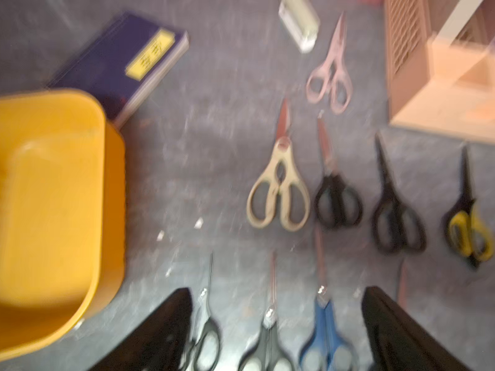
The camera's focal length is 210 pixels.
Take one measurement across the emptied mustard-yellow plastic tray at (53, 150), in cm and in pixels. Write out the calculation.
True span ≈ 25.3 cm
Edges: (52, 91), (52, 342)
Apparent span = 342 - 91 = 251 px
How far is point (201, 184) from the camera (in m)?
0.292
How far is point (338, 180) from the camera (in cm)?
30.7
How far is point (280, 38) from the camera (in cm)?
39.5
